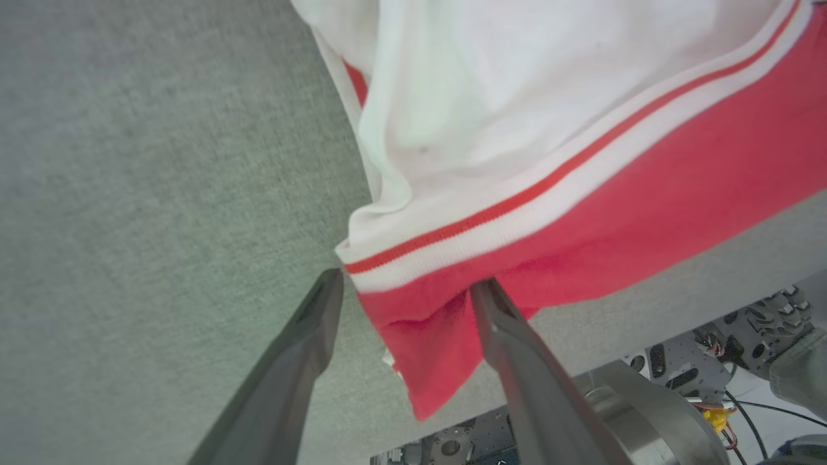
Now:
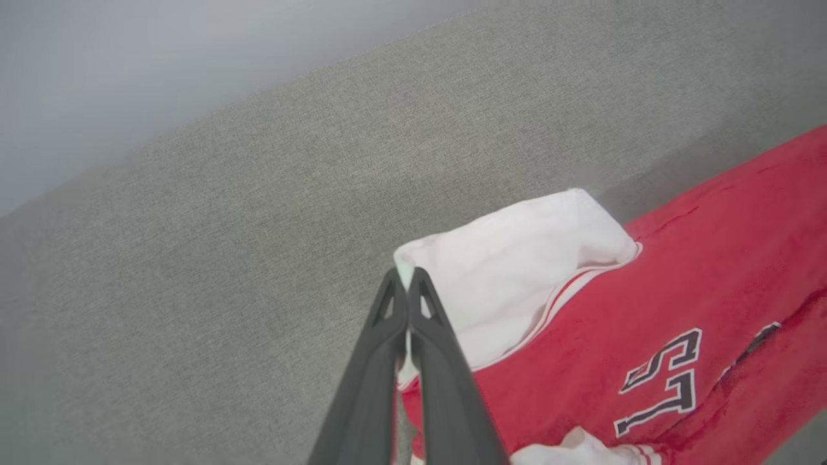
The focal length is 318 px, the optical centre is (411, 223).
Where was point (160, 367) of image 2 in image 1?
out of view
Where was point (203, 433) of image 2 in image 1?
out of view
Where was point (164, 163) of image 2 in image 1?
out of view
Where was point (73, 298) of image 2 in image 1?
out of view
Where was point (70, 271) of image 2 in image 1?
out of view
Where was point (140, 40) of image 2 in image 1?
out of view
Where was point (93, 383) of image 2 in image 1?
out of view
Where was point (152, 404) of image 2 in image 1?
out of view
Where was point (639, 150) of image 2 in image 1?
out of view
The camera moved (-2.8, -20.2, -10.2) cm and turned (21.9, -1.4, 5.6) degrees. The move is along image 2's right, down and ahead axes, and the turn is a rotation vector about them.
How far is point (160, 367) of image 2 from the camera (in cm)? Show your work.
Same point in image 1: out of view, so can't triangulate
Depth by eye ≈ 20.5 cm
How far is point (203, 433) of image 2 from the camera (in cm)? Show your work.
Same point in image 1: out of view, so can't triangulate
Depth by eye ≈ 19.9 cm
